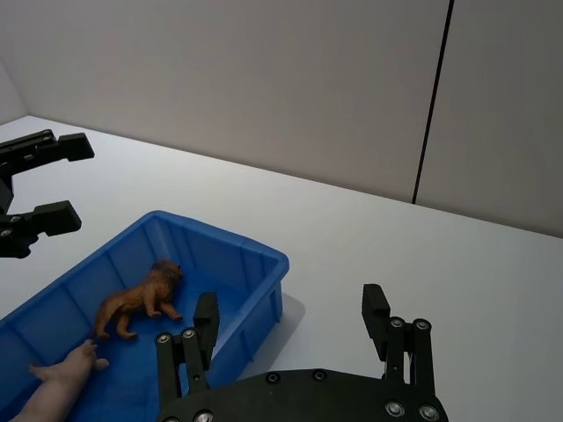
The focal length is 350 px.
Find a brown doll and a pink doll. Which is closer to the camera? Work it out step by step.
Brown doll: at (136, 300), depth ≈ 33.4 cm
Pink doll: at (57, 374), depth ≈ 27.7 cm
Compare the depths: 27.7 < 33.4
Closer to the camera: pink doll
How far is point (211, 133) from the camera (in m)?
0.613
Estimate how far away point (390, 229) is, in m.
0.439
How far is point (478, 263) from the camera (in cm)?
38.1
